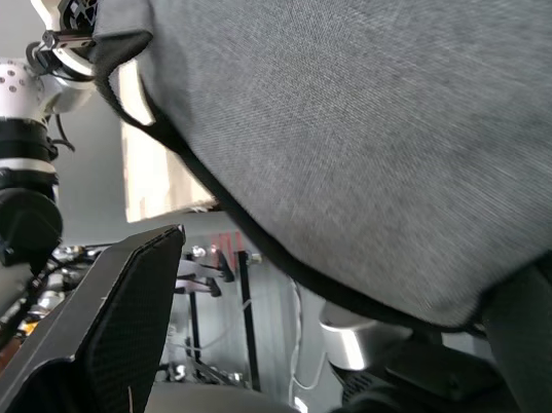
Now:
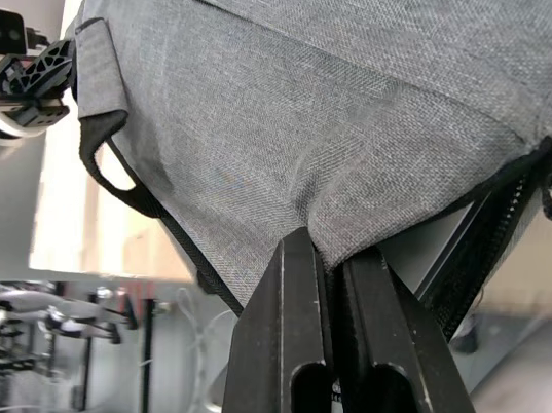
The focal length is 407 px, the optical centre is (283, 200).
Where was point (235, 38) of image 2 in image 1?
out of view
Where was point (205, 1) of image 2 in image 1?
out of view
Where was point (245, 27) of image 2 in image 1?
out of view
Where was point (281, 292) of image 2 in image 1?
on the gripper
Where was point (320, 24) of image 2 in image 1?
out of view
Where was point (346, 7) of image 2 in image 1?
out of view
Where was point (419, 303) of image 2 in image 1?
on the gripper
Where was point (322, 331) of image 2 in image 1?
on the gripper
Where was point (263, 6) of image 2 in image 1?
out of view
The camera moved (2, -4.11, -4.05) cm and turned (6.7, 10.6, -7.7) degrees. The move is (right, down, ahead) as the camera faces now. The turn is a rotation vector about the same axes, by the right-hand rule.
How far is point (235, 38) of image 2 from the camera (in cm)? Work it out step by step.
Match in image 1: out of view, so can't triangulate
Depth ≈ 12.5 cm
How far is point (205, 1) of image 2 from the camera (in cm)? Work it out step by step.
Match in image 1: out of view, so can't triangulate
Depth ≈ 14.0 cm
